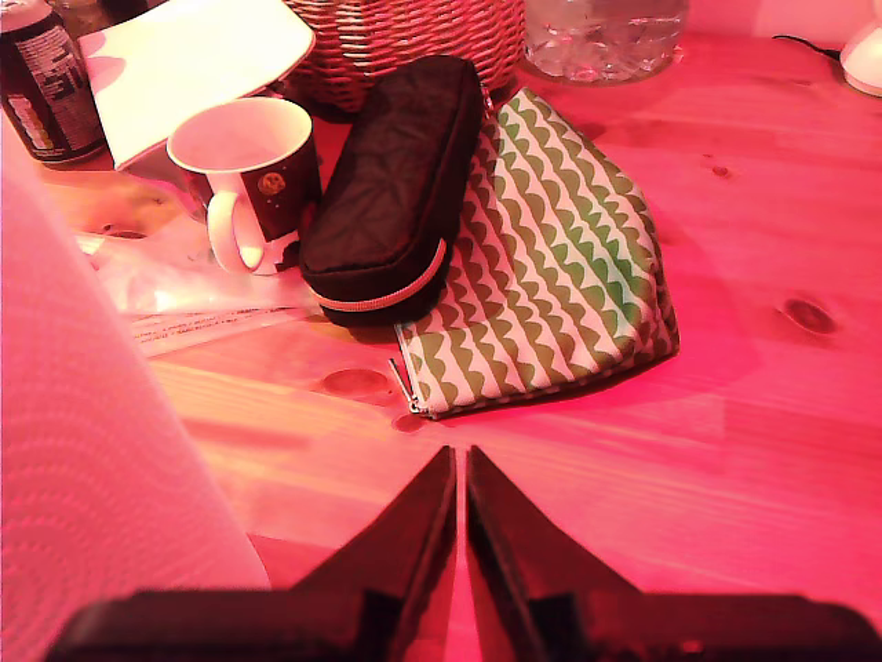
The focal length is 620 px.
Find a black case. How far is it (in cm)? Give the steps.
Position in the image: (392, 186)
Endpoints: (334, 174), (462, 207)
Size in the image = √((462 − 334)² + (207 − 174)²) = 132 px
Real size ≈ 8.0 cm
Depth = focal length × real size ÷ size in the image = 620 × 8.0 ÷ 132 = 37.6 cm
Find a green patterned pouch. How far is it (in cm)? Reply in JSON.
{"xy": [551, 264], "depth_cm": 35.3}
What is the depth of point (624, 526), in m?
0.270
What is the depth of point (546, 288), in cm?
34.4
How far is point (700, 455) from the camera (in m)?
0.292
